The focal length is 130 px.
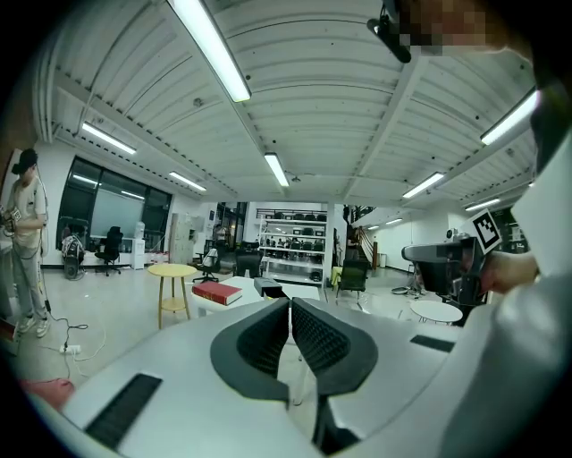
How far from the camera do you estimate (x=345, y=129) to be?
167.3cm

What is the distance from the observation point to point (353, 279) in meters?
2.299

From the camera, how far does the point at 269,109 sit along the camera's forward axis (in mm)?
1469

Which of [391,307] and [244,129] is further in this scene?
[391,307]

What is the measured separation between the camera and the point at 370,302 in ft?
8.248

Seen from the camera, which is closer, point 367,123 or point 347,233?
point 367,123

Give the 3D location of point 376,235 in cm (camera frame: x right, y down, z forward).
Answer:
(453.3, 29.3, 622.3)

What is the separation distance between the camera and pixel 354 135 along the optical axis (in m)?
1.751

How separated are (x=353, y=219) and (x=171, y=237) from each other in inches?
289.52

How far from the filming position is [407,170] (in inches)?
87.90

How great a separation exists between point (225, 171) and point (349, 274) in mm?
3795

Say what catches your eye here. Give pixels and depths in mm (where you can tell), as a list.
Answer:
- standing person (26,233)
- yellow round table (172,270): 1308 mm
- box (267,286): 888 mm

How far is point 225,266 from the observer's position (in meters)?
4.692

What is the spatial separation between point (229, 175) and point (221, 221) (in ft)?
7.531

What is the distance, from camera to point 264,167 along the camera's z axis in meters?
3.018

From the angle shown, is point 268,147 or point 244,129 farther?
point 268,147

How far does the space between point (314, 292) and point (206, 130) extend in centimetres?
283.1

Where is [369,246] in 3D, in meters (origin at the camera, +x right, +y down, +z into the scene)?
(3.602, 0.731, 5.457)
